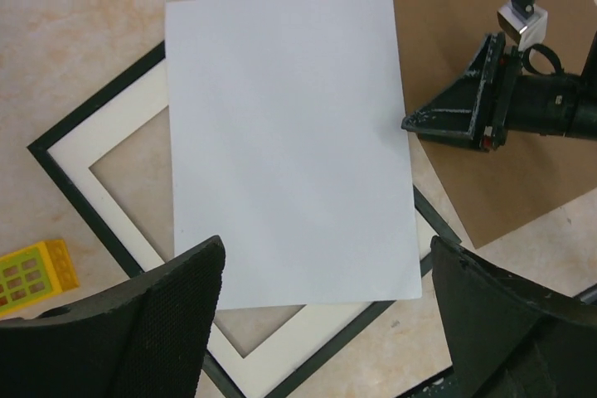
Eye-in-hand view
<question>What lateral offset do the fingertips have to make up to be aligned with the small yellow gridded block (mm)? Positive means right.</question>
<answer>-348</answer>
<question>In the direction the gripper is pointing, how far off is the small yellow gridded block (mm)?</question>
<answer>110</answer>
